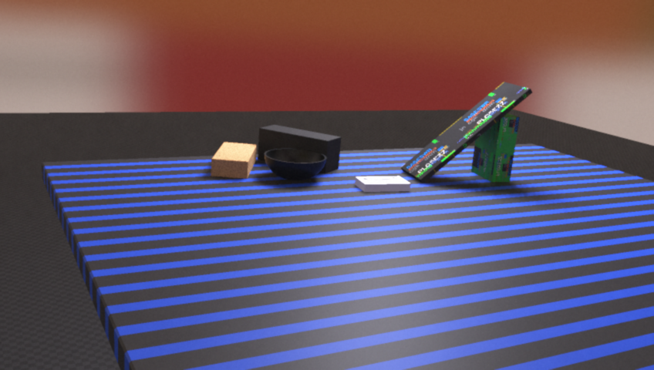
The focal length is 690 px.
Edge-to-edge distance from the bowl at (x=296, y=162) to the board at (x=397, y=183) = 5.7 cm
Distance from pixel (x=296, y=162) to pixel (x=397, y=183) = 19.4 cm
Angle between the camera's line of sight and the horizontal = 15°
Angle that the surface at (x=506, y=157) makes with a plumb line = 0°
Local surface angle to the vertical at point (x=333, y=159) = 0°
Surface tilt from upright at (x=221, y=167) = 0°
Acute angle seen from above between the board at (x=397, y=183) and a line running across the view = 19°
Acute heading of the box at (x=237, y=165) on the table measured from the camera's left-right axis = 90°
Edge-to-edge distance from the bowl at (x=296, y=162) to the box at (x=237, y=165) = 2.4 cm
